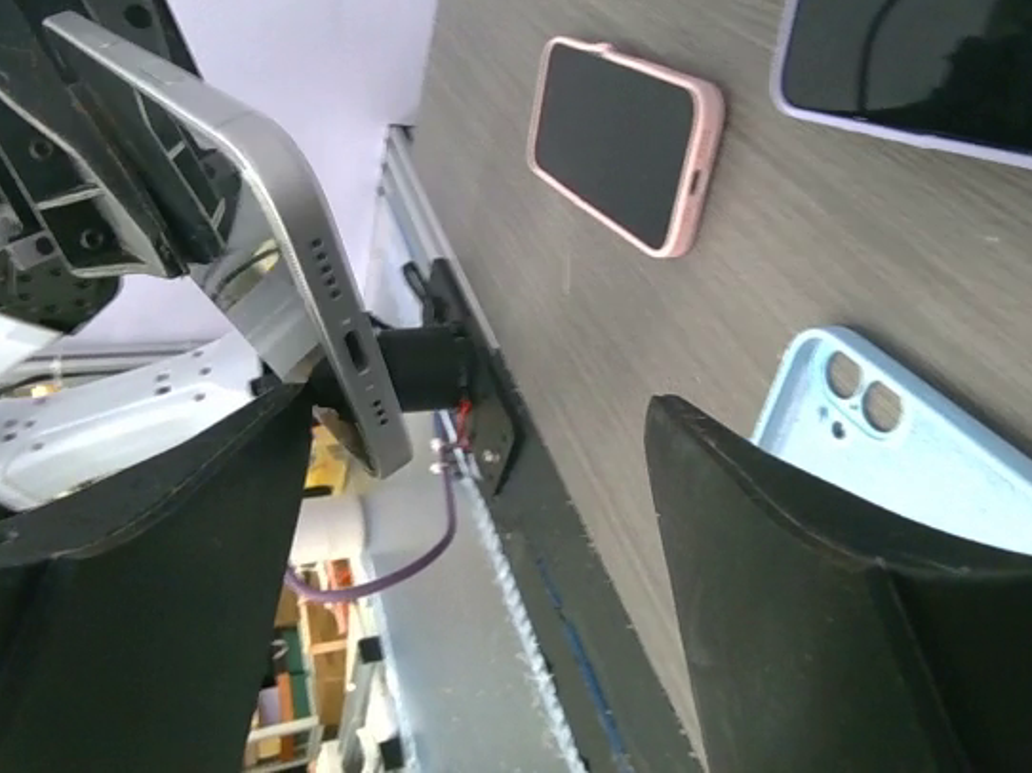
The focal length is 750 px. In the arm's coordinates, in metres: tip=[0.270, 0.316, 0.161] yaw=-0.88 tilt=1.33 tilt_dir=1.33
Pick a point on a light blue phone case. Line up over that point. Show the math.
Light blue phone case: at (941, 473)
Spot straight below the gripper: (968, 388)
Error right in the picture ≈ -0.006 m
Error up in the picture ≈ -0.025 m
Picture right, in the arm's axes = (cos(yaw), sin(yaw)) = (cos(-0.88), sin(-0.88)) = (0.637, -0.771)
Picture up, in the arm's axes = (-sin(yaw), cos(yaw)) = (0.771, 0.637)
Move = error right × picture right + error up × picture up = -0.006 × (0.637, -0.771) + (-0.025) × (0.771, 0.637) = (-0.023, -0.011) m
Target = tip + move = (0.270, 0.316) + (-0.023, -0.011) = (0.247, 0.305) m
Length of the move = √((-0.023)² + (-0.011)²) = 0.025 m
Lined up already (within 0.02 m)? 0.025 ≥ 0.02, so no
